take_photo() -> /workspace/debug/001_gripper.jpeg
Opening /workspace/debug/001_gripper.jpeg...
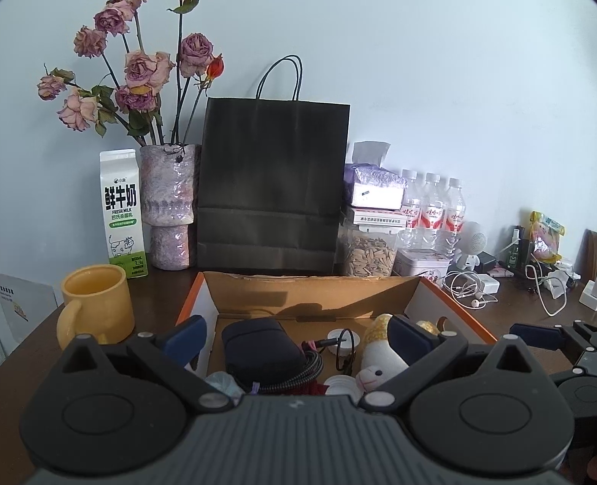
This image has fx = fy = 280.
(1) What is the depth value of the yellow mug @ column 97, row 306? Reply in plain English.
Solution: Around 26.2 centimeters.
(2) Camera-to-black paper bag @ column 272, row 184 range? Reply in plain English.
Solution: Depth: 48.3 centimeters.
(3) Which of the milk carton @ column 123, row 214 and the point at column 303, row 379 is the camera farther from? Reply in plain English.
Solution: The more distant is the milk carton @ column 123, row 214.
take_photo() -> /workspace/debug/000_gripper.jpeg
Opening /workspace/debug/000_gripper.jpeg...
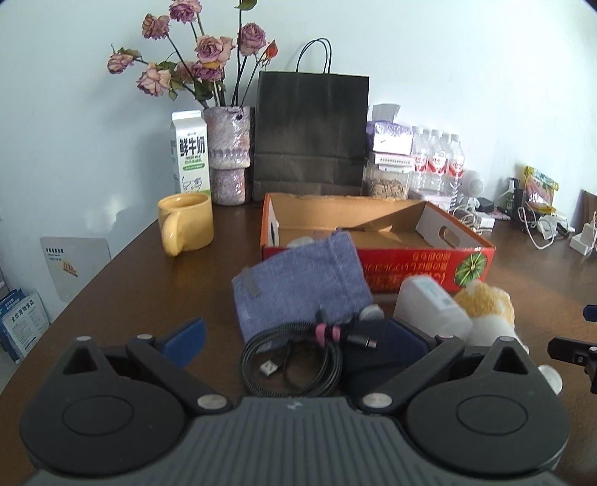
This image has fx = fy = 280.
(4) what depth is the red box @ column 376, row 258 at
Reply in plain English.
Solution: Depth: 32.0 centimeters.
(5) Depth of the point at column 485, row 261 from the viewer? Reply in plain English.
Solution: That's 34.1 centimeters.
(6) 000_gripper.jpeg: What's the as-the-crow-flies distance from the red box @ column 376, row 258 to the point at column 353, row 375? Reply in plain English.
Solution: My estimate is 14.9 centimeters.
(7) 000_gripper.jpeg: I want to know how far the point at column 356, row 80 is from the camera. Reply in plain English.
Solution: I'd estimate 54.4 centimeters.
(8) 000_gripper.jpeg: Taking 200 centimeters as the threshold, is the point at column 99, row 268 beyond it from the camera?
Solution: no
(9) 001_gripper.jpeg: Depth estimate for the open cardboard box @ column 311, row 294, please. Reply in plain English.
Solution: The camera is 39.1 centimeters from the open cardboard box @ column 311, row 294.
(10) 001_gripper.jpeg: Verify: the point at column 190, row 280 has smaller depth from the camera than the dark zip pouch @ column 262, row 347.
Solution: no
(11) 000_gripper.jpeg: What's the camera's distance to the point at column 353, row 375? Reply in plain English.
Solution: Roughly 21.0 centimeters from the viewpoint.
